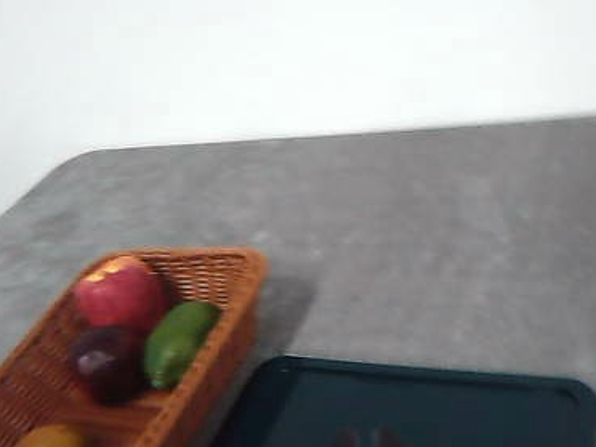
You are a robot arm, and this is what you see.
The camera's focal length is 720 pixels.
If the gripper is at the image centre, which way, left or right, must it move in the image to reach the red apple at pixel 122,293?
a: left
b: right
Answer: a
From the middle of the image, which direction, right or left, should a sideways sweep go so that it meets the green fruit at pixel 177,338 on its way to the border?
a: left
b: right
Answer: a
